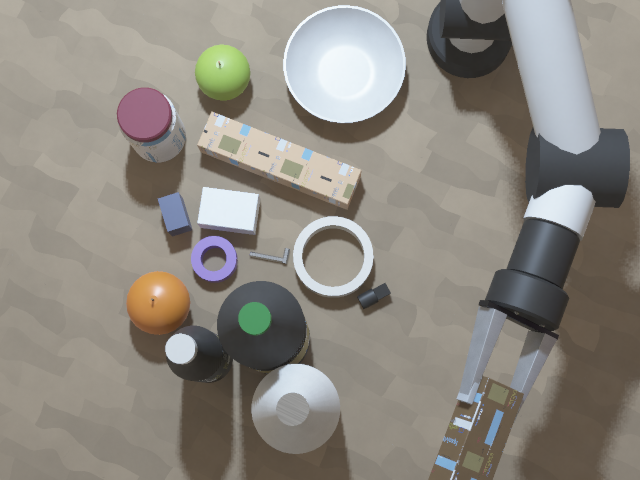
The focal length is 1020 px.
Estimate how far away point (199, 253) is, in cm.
125.5
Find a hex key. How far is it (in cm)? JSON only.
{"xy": [271, 257], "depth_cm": 126.6}
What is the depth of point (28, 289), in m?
1.271
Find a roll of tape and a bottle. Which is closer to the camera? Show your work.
Roll of tape: pixel (329, 225), depth ~ 125.5 cm
Bottle: pixel (263, 327), depth ~ 94.8 cm
Compare the depths: 94.8 < 125.5
Closer: bottle
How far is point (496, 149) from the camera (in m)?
1.289
